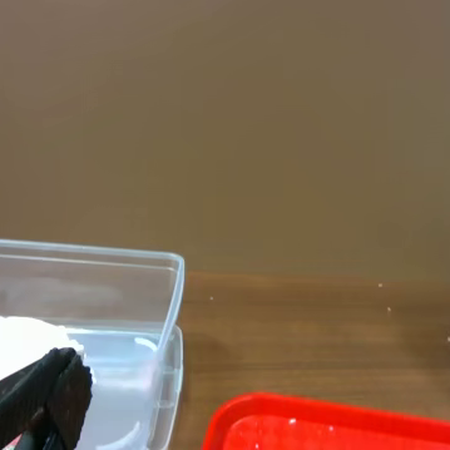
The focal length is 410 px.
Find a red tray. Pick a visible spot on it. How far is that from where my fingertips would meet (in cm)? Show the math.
Where the fingertips would meet: at (280, 369), depth ≈ 9.5 cm
Red tray: at (262, 420), depth ≈ 36.9 cm
Forward = object depth - fingertip depth = 36.9 - 9.5 = 27.4 cm
Right of the fingertips ≈ -1.9 cm
Down from the fingertips ≈ 14.4 cm
Total distance = √(forward² + right² + down²) = √(27.4² + (-1.9)² + 14.4²) = 31.0 cm
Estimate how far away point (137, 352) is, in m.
0.426
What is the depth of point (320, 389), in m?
0.424
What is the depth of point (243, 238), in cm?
63.9
